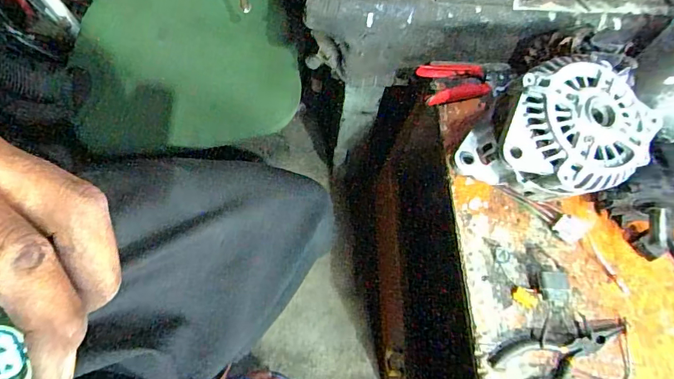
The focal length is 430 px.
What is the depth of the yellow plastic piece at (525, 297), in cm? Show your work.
Opposite edges: (511, 293), (538, 302)
True size parallel to the image plane ≈ 3.1 cm
Apparent size = sqrt((538 - 511)^2 + (302 - 293)^2) = 28 px
Distance = focal length * true size / apparent size = 430 * 3.1 / 28 = 47.6 cm
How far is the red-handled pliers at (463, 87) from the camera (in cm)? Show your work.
Opposite edges: (424, 80), (507, 65)
True size parallel to the image plane ≈ 11.2 cm
Apparent size = sqrt((507 - 424)^2 + (80 - 65)^2) = 84 px
Distance = focal length * true size / apparent size = 430 * 11.2 / 84 = 57.3 cm
